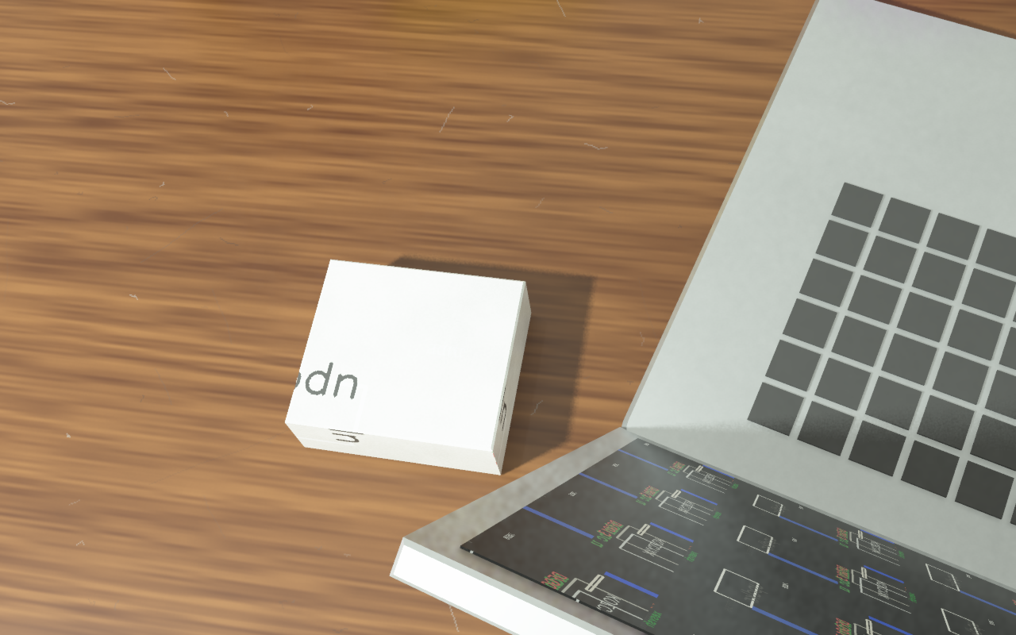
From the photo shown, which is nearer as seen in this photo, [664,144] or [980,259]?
[980,259]

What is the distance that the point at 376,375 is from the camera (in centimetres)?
40.9

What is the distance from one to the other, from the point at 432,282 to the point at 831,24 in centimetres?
21.3

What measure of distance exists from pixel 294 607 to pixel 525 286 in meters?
0.147

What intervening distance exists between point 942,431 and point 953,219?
90 millimetres

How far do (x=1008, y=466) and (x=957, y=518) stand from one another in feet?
0.089

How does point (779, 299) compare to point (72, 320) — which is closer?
point (779, 299)

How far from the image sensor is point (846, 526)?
1.215 feet

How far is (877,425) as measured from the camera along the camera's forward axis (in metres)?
0.398

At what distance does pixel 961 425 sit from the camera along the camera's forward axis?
39.5cm

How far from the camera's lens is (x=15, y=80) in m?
0.528

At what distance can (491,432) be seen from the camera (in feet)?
1.294

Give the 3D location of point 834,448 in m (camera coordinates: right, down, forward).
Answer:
(0.118, 0.047, 0.396)

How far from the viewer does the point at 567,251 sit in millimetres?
457

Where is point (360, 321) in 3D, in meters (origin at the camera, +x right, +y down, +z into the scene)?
(-0.056, 0.002, 0.420)

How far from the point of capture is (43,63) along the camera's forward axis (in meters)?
0.531

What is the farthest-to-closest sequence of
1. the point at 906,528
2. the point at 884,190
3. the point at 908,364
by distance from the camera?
the point at 884,190 > the point at 908,364 > the point at 906,528
